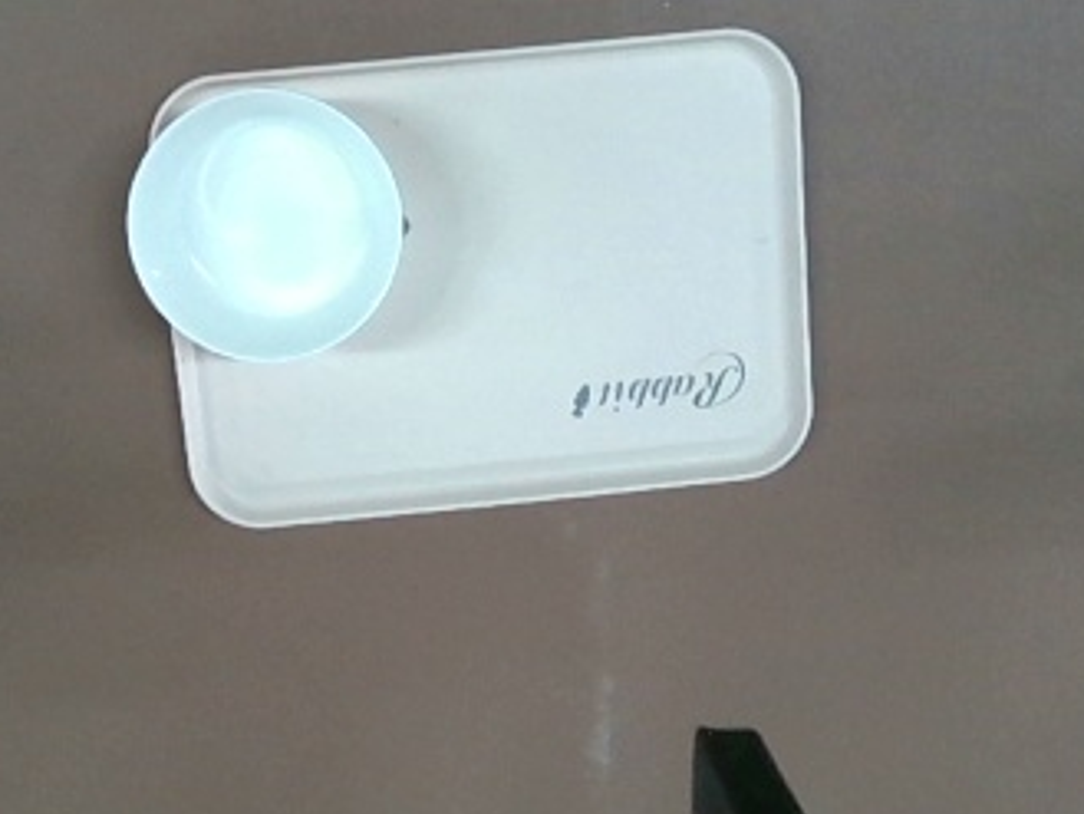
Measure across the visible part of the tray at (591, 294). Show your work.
Actual size ≈ 22.0 cm
Edge pixels: (470, 52), (511, 502)
Apparent size = √((511 - 470)² + (502 - 52)²) = 452 px
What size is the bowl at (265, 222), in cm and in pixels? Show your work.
Actual size ≈ 12.1 cm
Edge pixels: (126, 224), (403, 224)
Apparent size = 403 - 126 = 277 px
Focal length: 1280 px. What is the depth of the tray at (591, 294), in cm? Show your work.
Depth = focal length · actual size / apparent size = 1280 · 22.0 / 452 = 62.3 cm
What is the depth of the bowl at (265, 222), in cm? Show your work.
Depth = focal length · actual size / apparent size = 1280 · 12.1 / 277 = 55.9 cm
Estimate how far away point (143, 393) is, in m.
0.618
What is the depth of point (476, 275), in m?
0.615
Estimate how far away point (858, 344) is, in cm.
62.9
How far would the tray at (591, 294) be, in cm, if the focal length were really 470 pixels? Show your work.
Depth = focal length · actual size / apparent size = 470 · 22.0 / 452 = 22.9 cm
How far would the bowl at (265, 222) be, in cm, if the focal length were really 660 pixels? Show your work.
Depth = focal length · actual size / apparent size = 660 · 12.1 / 277 = 28.8 cm
